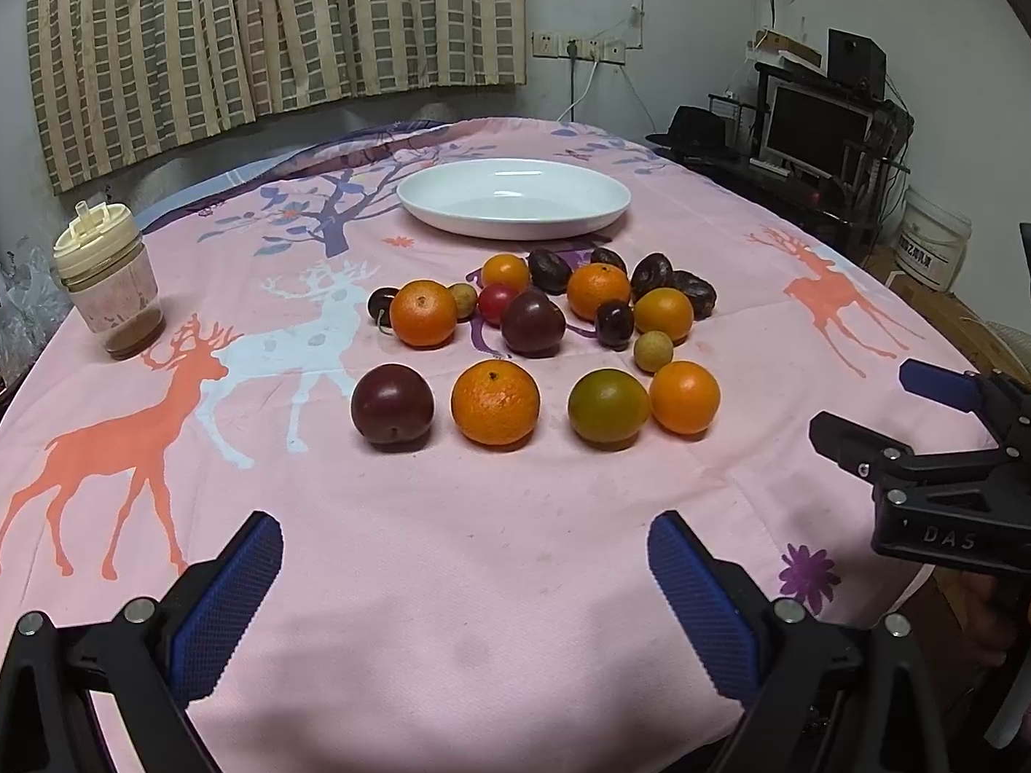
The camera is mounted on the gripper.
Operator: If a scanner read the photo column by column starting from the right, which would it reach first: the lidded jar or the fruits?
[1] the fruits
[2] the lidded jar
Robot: [1] the fruits
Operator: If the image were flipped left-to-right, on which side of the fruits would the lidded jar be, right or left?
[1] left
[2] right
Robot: [2] right
